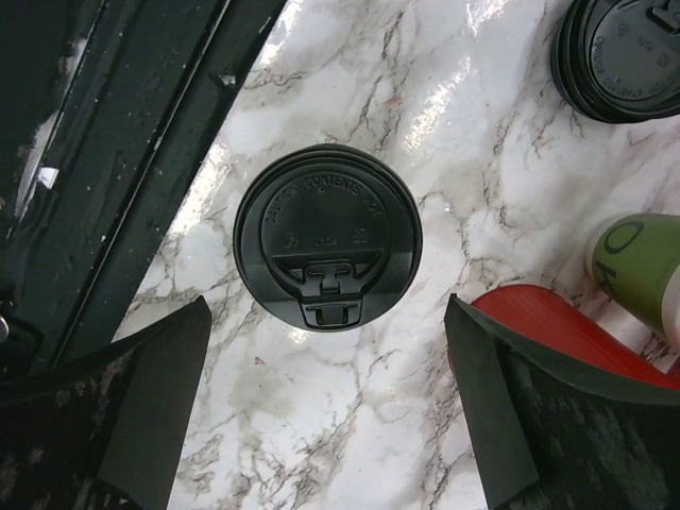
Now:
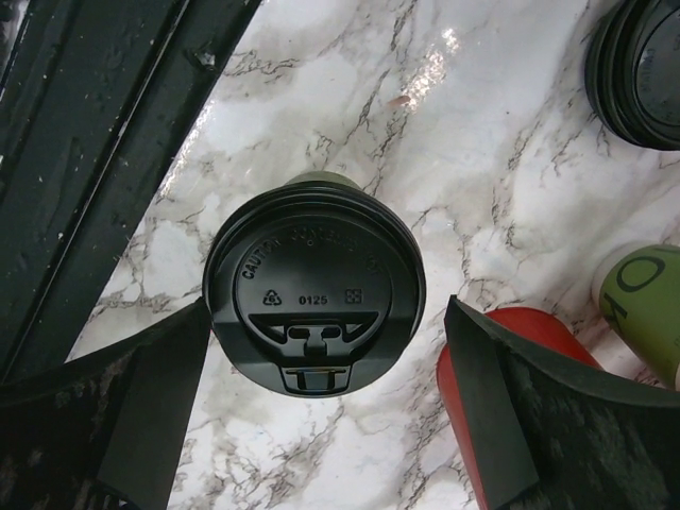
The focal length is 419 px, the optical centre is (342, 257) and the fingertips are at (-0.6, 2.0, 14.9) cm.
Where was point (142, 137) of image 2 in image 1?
[174, 149]
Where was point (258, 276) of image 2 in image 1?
[279, 222]
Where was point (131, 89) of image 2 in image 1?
[166, 108]
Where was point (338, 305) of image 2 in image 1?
[347, 244]
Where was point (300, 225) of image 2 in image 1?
[312, 175]
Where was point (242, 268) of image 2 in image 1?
[266, 215]
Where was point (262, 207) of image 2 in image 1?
[280, 165]
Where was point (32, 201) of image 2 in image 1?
[80, 208]
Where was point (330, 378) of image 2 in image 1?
[344, 313]
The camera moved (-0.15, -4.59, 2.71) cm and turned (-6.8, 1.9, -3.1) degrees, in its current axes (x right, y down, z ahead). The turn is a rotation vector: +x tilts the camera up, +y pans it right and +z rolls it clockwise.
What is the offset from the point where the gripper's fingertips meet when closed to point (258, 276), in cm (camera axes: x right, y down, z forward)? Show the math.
In image 1: (279, 222)
Lens distortion: small
With the camera's turn undone = (279, 222) rotated by (6.8, -1.9, 3.1) degrees = (267, 167)
Shift in y = 167 - 276 = -109 px
Pixels from centre = 167 - 257 = -90 px
Depth = (focal length × move down - pixels from centre × move ahead) / shift = (419 × (-4.59) - (-90) × 2.71) / (-109) = (-1923.21 - (-243.9)) / (-109) = -1679.31 / (-109) = 15.4 cm
Right of the camera = (x - centre x) × depth / focal length = (258 - 342) × 15.4 / 419 = -3.1 cm
Down from the camera = (y - centre y) × depth / focal length = (276 - 257) × 15.4 / 419 = 0.7 cm
From the fingertips = (right, down, depth) - fingertips = (-3.1, 0.7, 15.4) - (-0.6, 2.0, 14.9) = (-2.5, -1.3, 0.5) cm
Is that point where the fingertips would close? maybe
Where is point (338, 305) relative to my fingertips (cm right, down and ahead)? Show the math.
In image 1: (347, 244)
Lens distortion: small
With the camera's turn undone = (347, 244) rotated by (6.8, -1.9, 3.1) degrees = (335, 194)
Shift in y = 194 - 305 = -111 px
Pixels from centre = 194 - 257 = -63 px
Depth = (focal length × move down - pixels from centre × move ahead) / shift = (419 × (-4.59) - (-63) × 2.71) / (-111) = (-1923.21 - (-170.73)) / (-111) = -1752.48 / (-111) = 15.8 cm
Right of the camera = (x - centre x) × depth / focal length = (338 - 342) × 15.8 / 419 = -0.2 cm
Down from the camera = (y - centre y) × depth / focal length = (305 - 257) × 15.8 / 419 = 1.8 cm
From the fingertips = (right, down, depth) - fingertips = (-0.2, 1.8, 15.8) - (-0.6, 2.0, 14.9) = (0.4, -0.2, 0.9) cm
Is that point where the fingertips would close? maybe
